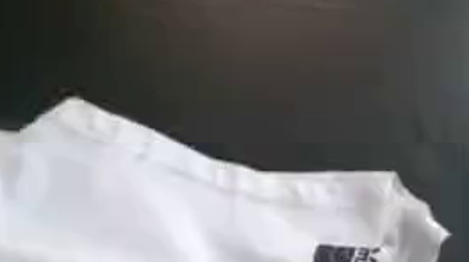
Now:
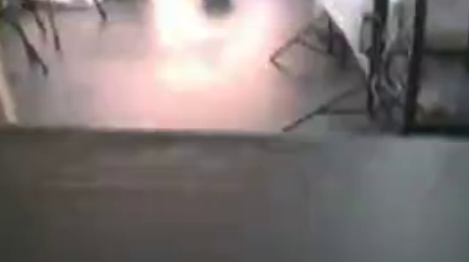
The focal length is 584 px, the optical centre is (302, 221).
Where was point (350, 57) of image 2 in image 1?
out of view
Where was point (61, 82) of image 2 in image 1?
out of view
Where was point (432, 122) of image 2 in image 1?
out of view
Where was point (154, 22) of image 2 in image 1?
out of view
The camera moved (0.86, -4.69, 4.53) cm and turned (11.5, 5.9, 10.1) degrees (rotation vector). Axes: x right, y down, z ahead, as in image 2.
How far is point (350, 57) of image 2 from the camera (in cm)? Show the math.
Same point in image 1: out of view, so can't triangulate
Estimated depth ≈ 347.9 cm
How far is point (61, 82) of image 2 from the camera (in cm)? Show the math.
Same point in image 1: out of view, so can't triangulate
Estimated depth ≈ 311.9 cm
